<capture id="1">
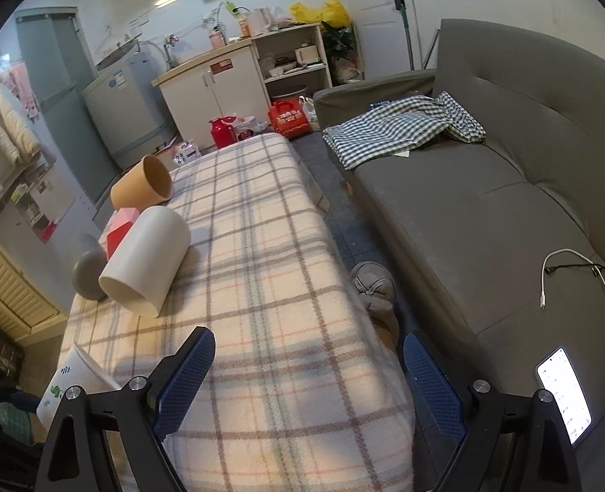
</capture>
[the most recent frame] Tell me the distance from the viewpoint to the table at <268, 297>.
~21.2 centimeters
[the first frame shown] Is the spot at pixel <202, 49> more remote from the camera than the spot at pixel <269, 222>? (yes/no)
yes
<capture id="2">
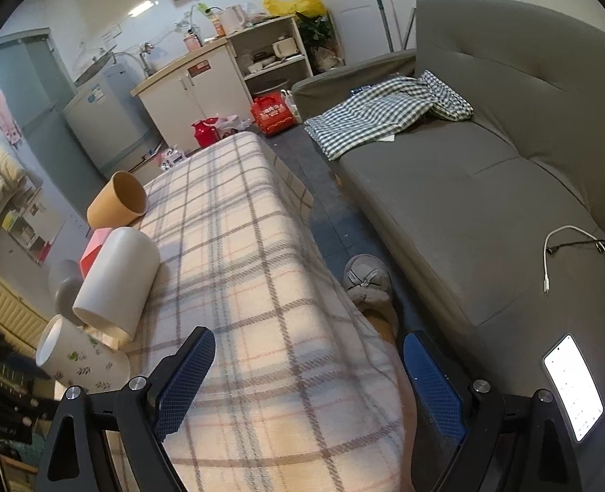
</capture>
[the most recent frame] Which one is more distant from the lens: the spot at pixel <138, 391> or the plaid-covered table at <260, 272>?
the plaid-covered table at <260, 272>
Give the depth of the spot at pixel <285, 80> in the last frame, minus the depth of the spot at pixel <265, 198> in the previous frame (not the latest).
137.8 centimeters
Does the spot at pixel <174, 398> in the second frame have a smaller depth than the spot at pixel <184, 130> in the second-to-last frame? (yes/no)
yes
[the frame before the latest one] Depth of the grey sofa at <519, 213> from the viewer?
~44.6 centimeters
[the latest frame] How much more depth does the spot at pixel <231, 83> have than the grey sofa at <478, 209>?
~106.5 centimeters
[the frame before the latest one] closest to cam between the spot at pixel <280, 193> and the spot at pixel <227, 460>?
the spot at pixel <227, 460>
